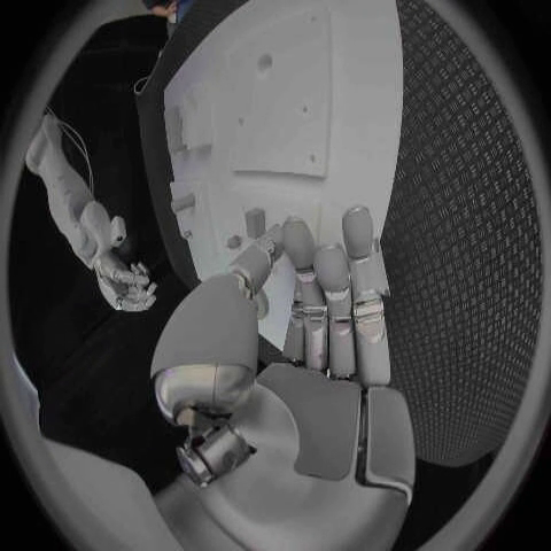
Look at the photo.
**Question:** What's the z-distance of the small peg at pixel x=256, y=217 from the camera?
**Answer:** 0.149 meters.

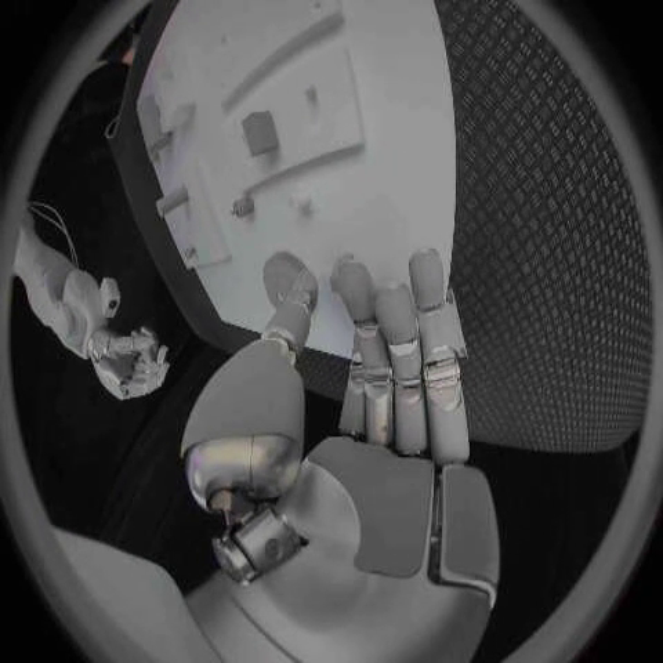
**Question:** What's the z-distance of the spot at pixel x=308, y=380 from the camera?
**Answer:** 0.318 meters.

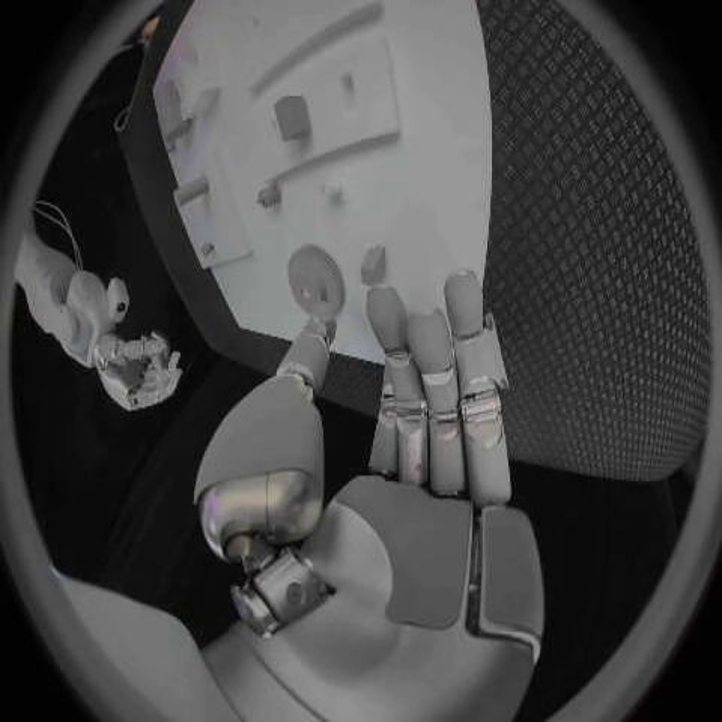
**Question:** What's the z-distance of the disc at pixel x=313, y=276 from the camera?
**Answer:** 0.175 meters.

